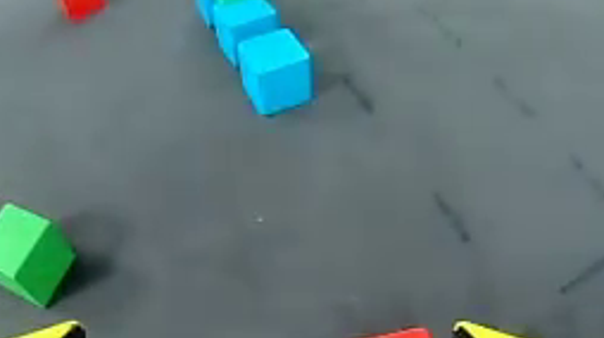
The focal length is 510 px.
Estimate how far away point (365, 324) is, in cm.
19.0
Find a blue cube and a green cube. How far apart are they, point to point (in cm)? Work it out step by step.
Blue cube: pixel (274, 63), depth ≈ 25.1 cm
Green cube: pixel (24, 253), depth ≈ 18.5 cm
Difference in the image plane ≈ 13.4 cm
Depth difference = 25.1 - 18.5 = 6.6 cm
Total distance = √(difference in the image plane² + depth difference²) = √(13.4² + 6.6²) = 14.9 cm
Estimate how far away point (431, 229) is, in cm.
21.6
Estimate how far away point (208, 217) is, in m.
0.228
